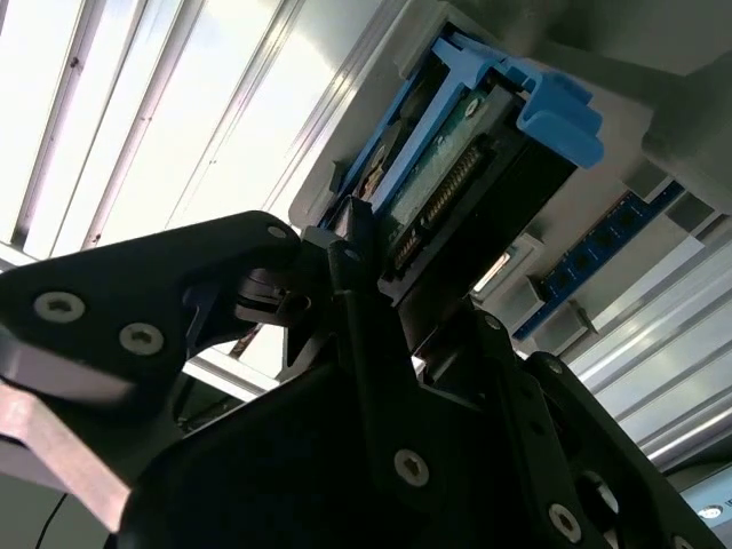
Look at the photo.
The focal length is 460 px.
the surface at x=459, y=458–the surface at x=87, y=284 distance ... 68 mm.
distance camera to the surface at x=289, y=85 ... 238 mm.
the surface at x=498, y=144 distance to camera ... 96 mm.
